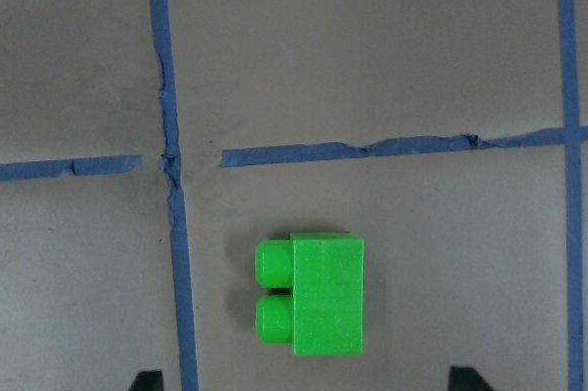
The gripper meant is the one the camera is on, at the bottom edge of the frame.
The distance separating the brick @ (312, 294) from the fingertips is 3.4 in.
